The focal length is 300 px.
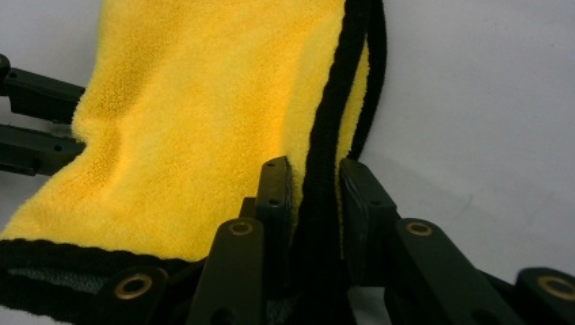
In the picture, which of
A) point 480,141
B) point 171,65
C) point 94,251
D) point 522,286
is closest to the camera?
point 522,286

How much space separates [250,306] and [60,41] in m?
0.25

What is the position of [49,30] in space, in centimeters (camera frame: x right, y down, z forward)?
(-17.5, -9.7, 21.5)

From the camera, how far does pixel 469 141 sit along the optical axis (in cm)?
11.8

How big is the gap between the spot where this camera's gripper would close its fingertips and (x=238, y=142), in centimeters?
3.1

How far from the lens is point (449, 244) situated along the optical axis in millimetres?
63

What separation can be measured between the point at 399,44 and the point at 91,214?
151 mm

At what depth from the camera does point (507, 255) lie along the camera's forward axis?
9.9 centimetres

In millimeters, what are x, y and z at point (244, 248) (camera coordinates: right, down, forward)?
(-9, 18, 62)

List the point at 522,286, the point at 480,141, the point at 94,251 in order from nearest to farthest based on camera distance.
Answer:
the point at 522,286 → the point at 94,251 → the point at 480,141

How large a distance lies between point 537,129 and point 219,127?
125 mm

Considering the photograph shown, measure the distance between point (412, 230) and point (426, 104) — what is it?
8.0 cm

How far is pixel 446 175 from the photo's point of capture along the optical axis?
114 mm

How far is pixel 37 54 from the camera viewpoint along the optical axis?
20.6cm

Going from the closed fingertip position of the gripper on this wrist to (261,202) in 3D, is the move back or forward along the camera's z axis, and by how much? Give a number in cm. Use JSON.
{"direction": "back", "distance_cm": 3.5}

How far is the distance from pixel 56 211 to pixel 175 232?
0.04 m

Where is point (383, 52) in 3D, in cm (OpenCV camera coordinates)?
(4.5, -5.1, 13.7)

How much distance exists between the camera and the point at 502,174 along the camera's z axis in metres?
0.11

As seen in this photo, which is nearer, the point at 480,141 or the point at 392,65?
the point at 480,141

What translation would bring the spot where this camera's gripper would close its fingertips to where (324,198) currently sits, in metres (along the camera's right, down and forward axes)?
(0.003, 0.005, -0.020)

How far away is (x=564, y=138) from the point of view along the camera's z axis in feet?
0.36

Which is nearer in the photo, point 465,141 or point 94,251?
point 94,251

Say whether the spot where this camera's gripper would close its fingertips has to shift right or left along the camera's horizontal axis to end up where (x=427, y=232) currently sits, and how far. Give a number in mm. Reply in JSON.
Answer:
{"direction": "right", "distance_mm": 23}

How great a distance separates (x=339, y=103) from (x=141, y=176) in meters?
0.08

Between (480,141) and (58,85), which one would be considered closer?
(480,141)

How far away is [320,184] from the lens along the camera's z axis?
9.4cm

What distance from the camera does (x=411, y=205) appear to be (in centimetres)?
11.3
